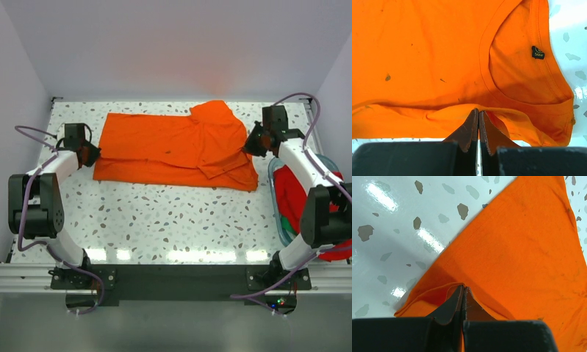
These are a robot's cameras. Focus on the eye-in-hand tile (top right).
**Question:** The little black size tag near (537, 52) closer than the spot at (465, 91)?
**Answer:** Yes.

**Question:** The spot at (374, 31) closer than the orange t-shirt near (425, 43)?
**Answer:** No.

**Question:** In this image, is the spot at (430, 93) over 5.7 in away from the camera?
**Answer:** Yes.

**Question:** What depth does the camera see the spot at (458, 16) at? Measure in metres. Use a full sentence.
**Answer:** The camera sees the spot at (458, 16) at a depth of 0.263 m.

